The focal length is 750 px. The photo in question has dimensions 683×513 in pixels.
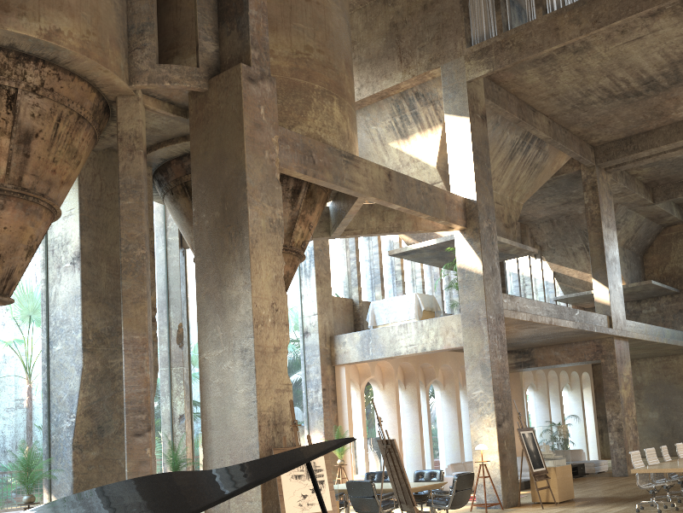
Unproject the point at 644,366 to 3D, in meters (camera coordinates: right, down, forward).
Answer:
(11.87, 4.28, 28.61)

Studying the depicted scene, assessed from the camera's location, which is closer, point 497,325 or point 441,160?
point 497,325

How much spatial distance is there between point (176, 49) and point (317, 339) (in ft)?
25.4

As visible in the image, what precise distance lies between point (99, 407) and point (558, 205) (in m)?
18.1

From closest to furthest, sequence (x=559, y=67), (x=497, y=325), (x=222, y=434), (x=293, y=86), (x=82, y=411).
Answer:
(x=222, y=434) < (x=82, y=411) < (x=293, y=86) < (x=497, y=325) < (x=559, y=67)

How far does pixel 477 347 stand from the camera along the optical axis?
14.9 metres

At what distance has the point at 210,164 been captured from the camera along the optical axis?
10246 millimetres

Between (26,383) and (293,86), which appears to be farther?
(26,383)

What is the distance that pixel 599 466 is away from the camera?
70.6ft

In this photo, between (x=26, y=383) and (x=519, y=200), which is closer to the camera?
(x=519, y=200)

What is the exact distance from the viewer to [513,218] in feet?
68.3

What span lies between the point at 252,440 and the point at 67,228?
5.12 meters

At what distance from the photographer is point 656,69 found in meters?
17.2

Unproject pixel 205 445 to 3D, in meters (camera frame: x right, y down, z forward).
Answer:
(-1.77, 2.45, 9.58)

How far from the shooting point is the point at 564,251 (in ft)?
90.5

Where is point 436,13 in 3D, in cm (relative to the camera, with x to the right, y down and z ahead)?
(207, -523, 1688)

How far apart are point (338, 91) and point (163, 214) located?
3169cm

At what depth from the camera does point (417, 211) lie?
14.2 meters

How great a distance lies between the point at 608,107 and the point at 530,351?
7219mm

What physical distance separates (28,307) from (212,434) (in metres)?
38.2

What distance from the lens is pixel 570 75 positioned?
17.3 metres

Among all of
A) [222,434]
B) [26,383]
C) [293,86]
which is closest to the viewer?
[222,434]

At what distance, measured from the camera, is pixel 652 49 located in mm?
16355
